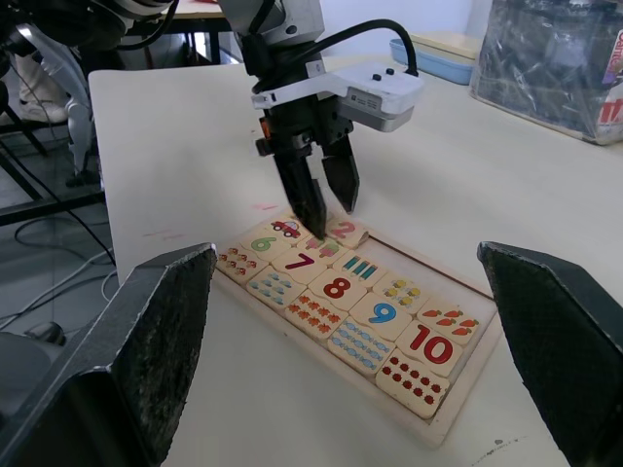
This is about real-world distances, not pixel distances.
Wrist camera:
What's the spatial distance between the point at <237, 242> and the point at <569, 18>? No need to be exact. Tell me briefly. -> Around 52cm.
Tell me the distance from the camera to the point at <569, 18>. No need to be exact. Answer in a sentence. -> It's 48cm away.
Checking: how far is the point at <415, 314> from my camera right now? No need to be exact. Answer in a sentence. -> It's 25cm away.
Calculate the distance from the point at <389, 121> to the point at <568, 133>. No need to be exact. Tell me briefly. -> Somewhere around 44cm.
Say how far the point at <199, 231> is from the point at <512, 233>. No need to be exact. Tell me briefly. -> Estimated: 28cm.
Along the viewing direction, how far away is the point at <512, 233>? No need to be exact. Tell me briefly. -> Close to 33cm.
Along the optical axis, what's the offset from the point at <237, 242> to the point at <568, 133>? No need to be exact. Answer in a sentence. -> The point at <568, 133> is farther by 21cm.
